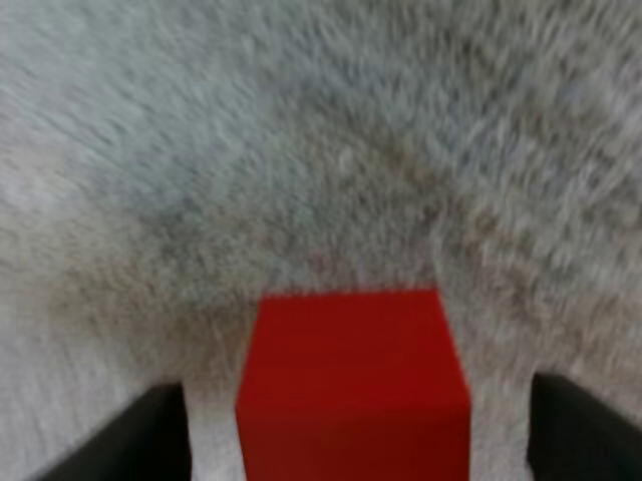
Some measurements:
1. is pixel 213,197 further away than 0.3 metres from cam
No.
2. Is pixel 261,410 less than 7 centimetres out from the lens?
No.
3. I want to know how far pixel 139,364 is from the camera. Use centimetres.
14.0 centimetres.
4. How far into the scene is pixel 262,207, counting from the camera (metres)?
0.122 metres.
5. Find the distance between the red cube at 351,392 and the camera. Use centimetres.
10.0 centimetres.
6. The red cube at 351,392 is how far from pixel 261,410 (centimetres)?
1.5 centimetres.
